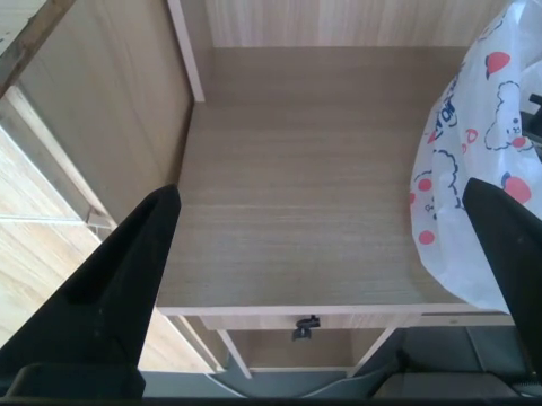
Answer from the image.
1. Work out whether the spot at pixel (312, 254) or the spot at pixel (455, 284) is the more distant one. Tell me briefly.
The spot at pixel (312, 254) is more distant.
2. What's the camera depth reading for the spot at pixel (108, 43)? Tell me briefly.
Roughly 35.9 cm from the viewpoint.
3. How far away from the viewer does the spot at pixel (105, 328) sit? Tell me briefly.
I'd estimate 8.1 cm.
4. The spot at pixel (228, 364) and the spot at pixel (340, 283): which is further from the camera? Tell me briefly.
The spot at pixel (228, 364) is the more distant one.
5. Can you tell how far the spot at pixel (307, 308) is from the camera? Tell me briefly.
41.1 cm or so.
